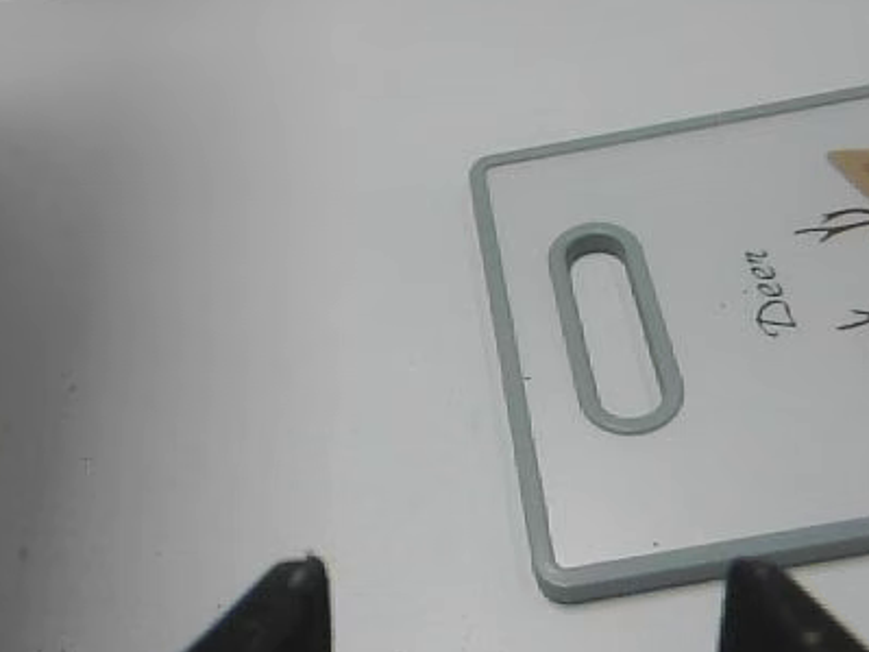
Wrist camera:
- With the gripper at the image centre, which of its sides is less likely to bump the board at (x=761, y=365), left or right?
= left
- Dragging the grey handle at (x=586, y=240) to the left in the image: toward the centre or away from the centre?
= toward the centre
